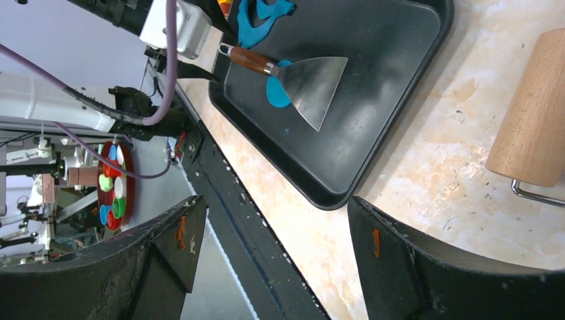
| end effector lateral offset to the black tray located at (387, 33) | 11.1 centimetres right |
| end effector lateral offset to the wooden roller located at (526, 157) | 15.9 centimetres right |
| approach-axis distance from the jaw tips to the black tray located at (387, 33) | 20.6 centimetres |
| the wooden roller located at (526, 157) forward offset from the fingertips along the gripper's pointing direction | 3.8 centimetres |
